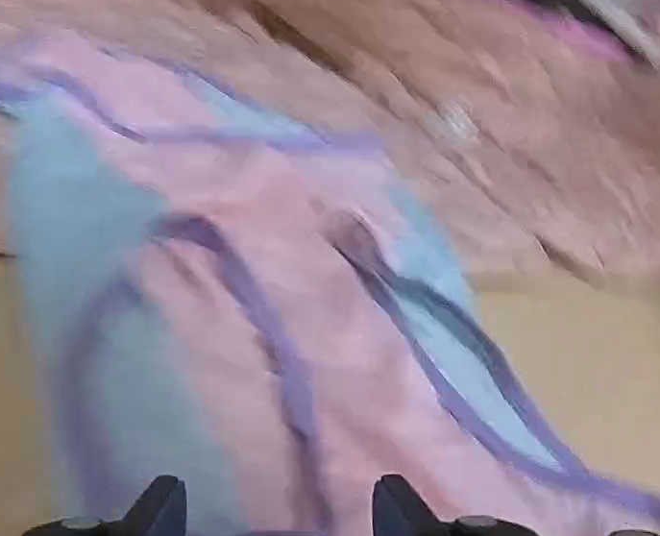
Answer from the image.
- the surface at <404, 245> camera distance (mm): 407
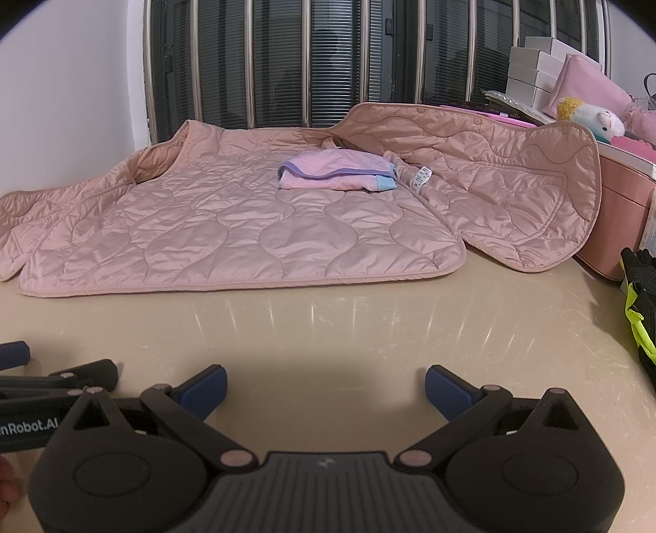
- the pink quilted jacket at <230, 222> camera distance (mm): 300
